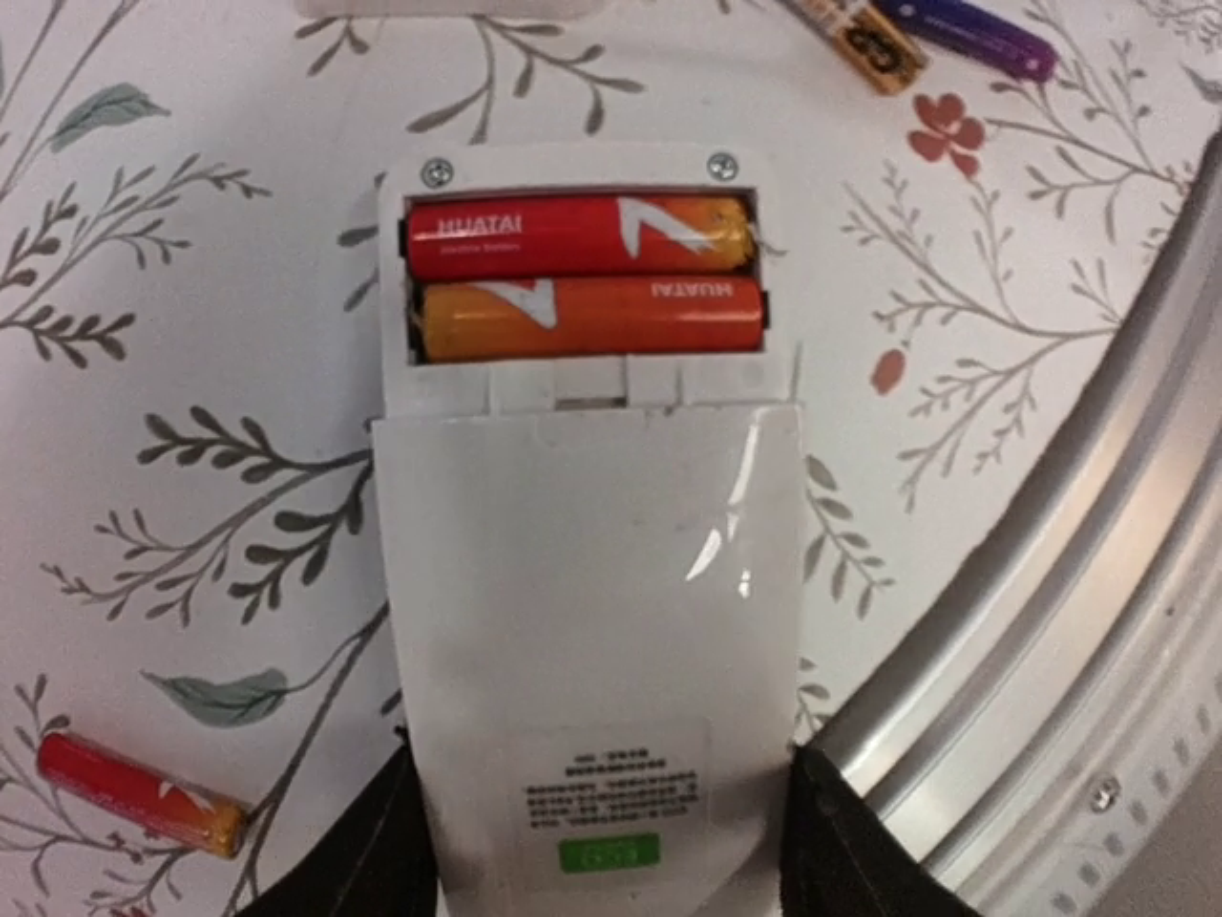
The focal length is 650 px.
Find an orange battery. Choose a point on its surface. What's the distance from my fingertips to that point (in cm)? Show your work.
Where the fingertips would meet: pixel (608, 779), depth ≈ 9.4 cm
Orange battery: pixel (579, 316), depth ≈ 7.8 cm
Forward = object depth − fingertip depth = 7.8 − 9.4 = -1.6 cm
Right of the fingertips ≈ -0.4 cm
Down from the fingertips ≈ -6.8 cm
Distance = √(forward² + right² + down²) = √((-1.6)² + (-0.4)² + (-6.8)²) = 7.0 cm
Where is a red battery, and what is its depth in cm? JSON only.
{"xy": [608, 234], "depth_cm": 7.7}
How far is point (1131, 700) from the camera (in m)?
0.116
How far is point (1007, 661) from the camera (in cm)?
11.0
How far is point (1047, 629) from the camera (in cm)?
11.1
